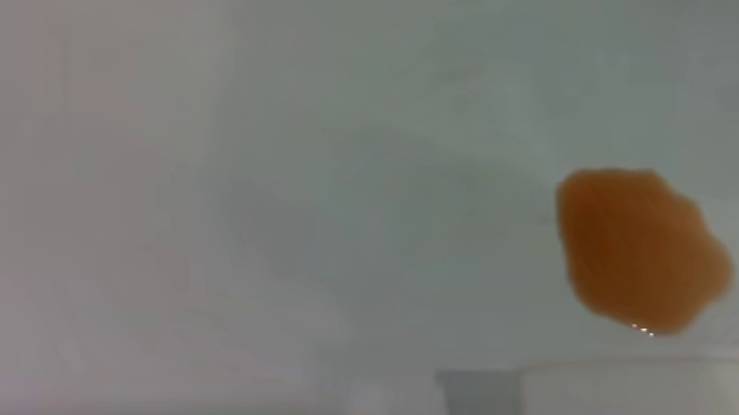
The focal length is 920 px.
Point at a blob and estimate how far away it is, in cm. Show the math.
Location: (642, 252)
Edge pixels: (569, 175), (695, 317)
Size in the image = √((695 - 569)² + (317 - 175)²) = 190 px
True size ≈ 5.0 cm
Distance = focal length · true size / size in the image = 920 · 5.0 / 190 = 24.2 cm
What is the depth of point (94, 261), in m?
0.224
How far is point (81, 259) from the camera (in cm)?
22.4
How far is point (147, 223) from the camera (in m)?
0.231
